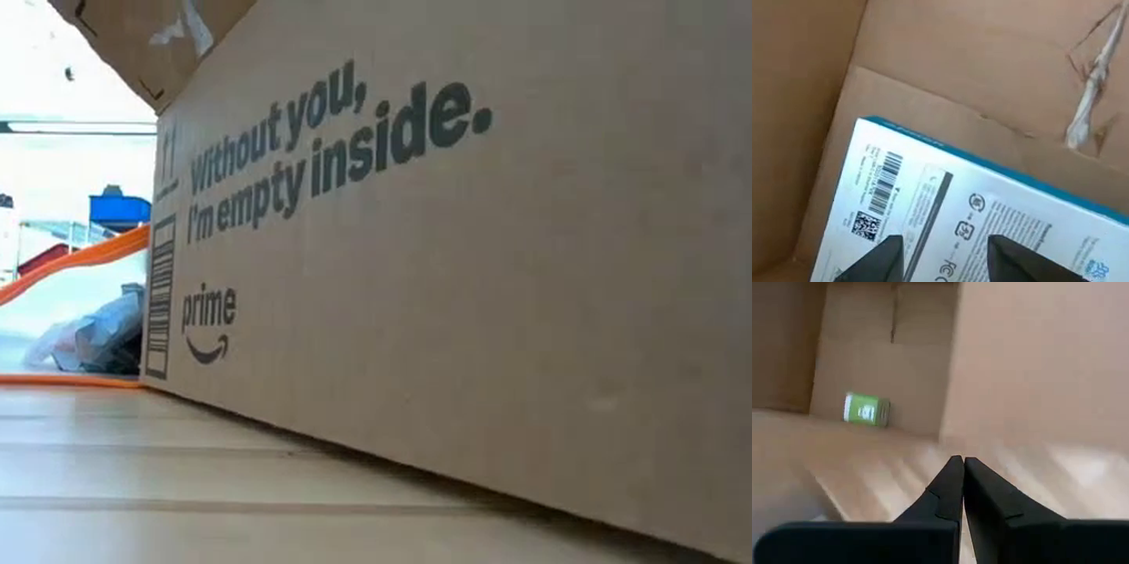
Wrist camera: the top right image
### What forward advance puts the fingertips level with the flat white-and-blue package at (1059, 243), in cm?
1.7 centimeters

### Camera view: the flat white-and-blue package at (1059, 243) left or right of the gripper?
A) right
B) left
A

